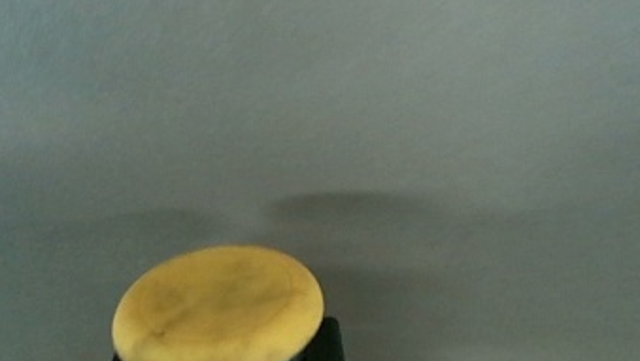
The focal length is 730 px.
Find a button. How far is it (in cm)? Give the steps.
Location: (218, 314)
Endpoints: (114, 319), (321, 319)
Size in the image = 321 - 114 = 207 px
Physical size ≈ 3.9 cm
Distance = focal length · physical size / size in the image = 730 · 3.9 / 207 = 13.8 cm
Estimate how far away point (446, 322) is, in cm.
18.1
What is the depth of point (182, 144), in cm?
17.8
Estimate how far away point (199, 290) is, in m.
0.141
